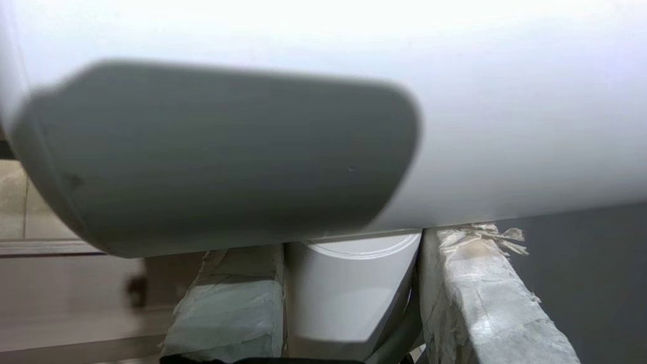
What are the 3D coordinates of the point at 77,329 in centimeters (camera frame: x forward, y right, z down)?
(68.2, -42.5, 25.4)

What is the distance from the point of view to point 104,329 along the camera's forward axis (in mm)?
702

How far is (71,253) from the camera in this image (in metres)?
0.690

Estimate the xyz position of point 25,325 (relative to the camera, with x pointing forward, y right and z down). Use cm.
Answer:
(64.8, -49.2, 23.7)

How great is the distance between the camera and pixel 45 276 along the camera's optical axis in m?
0.668

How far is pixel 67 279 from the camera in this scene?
683 mm

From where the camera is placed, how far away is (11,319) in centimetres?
64.0

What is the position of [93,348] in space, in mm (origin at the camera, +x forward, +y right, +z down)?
(686, -399, 288)

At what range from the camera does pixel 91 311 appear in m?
0.696

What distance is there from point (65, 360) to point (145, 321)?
0.135m

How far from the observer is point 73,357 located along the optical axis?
2.174ft

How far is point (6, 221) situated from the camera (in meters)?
0.655

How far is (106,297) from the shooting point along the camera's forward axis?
2.326ft

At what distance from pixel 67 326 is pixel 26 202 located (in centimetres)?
22.3
